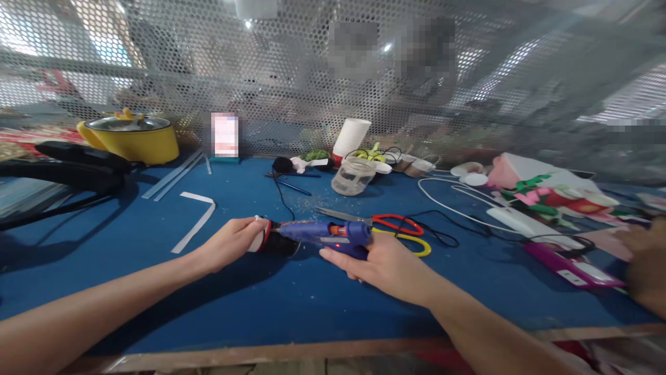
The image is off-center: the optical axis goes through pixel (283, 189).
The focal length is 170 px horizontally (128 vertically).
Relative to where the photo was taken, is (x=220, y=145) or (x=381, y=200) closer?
(x=381, y=200)

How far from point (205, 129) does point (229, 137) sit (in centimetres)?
8.9

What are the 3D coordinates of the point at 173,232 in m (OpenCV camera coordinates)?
(-0.193, 0.099, 0.293)

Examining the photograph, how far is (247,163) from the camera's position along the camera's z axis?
0.544 meters

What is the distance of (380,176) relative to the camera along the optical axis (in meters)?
0.571

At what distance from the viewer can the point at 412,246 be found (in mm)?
318

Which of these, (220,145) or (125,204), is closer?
(125,204)

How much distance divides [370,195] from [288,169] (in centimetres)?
25.1

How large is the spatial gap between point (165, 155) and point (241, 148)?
0.721ft

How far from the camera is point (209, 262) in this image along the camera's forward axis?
0.592 ft

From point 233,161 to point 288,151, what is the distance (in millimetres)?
204

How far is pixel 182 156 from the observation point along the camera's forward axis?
527 mm

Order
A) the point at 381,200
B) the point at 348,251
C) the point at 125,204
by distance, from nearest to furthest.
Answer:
the point at 348,251, the point at 125,204, the point at 381,200

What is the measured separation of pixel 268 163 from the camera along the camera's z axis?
565mm

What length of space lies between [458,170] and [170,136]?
1.006 metres

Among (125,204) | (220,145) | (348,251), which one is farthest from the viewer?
(220,145)

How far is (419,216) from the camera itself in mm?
394

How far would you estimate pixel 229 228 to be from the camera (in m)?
0.212

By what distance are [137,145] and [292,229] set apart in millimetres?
440

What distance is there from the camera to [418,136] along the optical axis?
0.776 metres

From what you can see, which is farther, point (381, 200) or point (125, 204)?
point (381, 200)

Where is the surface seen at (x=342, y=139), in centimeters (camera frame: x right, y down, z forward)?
(17.5, -19.9, 50.7)

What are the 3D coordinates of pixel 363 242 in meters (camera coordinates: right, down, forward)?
(0.073, 0.064, 0.153)
